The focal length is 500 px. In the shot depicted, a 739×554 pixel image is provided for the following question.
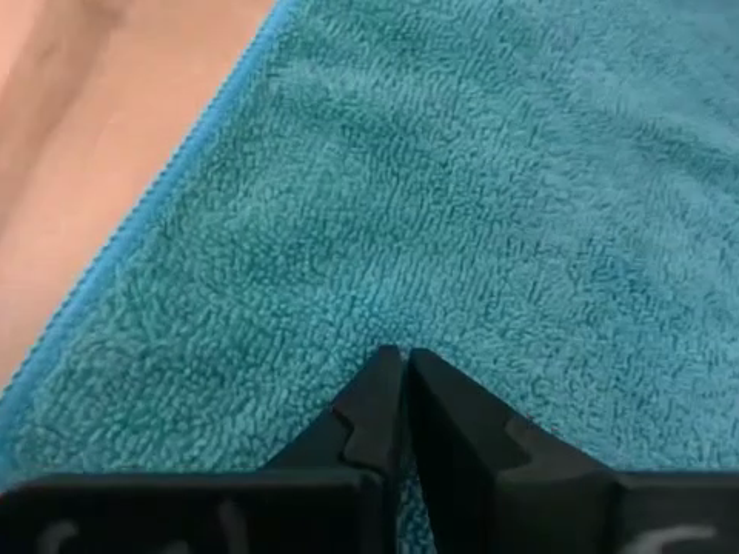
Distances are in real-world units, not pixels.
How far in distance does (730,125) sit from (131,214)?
174mm

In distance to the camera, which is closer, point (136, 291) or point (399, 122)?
point (136, 291)

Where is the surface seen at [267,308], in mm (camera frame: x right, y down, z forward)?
(-21, 6, 100)

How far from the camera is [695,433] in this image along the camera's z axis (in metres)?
0.121

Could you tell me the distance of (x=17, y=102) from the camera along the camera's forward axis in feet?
0.328

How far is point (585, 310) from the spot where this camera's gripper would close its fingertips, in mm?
48

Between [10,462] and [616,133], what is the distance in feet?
0.529

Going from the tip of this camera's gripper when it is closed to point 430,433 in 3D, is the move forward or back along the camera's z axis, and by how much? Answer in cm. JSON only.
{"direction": "back", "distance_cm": 2.7}

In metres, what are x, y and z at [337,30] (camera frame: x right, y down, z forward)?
(-0.008, -0.063, 0.126)

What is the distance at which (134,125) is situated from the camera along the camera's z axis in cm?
10.4

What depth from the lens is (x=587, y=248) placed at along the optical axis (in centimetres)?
12.7

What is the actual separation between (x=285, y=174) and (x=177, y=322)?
4.0 cm

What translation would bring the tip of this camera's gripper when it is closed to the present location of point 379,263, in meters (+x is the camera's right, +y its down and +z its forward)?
(-0.005, -0.023, 0.001)

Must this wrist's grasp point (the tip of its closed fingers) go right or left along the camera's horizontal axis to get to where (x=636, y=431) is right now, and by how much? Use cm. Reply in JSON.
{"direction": "right", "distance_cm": 5.5}

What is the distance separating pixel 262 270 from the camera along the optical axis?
0.103 m

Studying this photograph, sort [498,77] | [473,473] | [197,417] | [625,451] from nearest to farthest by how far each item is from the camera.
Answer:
[473,473]
[197,417]
[625,451]
[498,77]

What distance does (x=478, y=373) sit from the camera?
4.33 inches

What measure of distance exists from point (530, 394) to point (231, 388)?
6.5cm

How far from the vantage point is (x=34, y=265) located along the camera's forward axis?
0.303 feet

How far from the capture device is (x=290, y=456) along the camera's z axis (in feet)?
0.199

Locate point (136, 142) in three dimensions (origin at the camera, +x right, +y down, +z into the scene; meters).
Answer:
(-0.049, -0.028, 0.103)

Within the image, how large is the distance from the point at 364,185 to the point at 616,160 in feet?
0.244

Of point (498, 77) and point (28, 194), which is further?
point (498, 77)

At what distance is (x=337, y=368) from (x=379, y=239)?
3.1 centimetres

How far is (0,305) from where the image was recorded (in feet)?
0.291

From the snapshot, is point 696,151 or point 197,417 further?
point 696,151

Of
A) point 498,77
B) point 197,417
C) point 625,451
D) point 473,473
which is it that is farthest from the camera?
point 498,77
